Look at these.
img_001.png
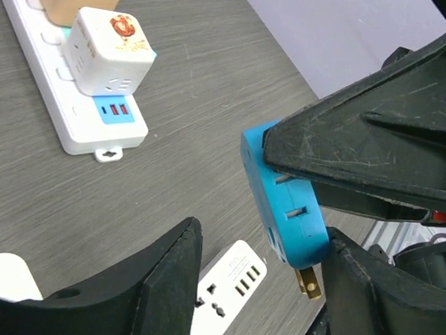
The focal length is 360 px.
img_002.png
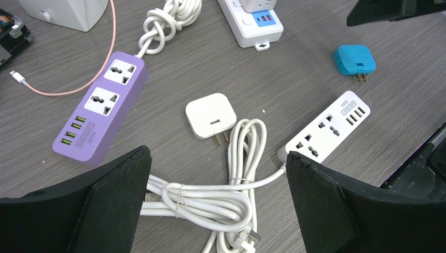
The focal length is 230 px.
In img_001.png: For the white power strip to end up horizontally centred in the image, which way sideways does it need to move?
right
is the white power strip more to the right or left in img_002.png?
right
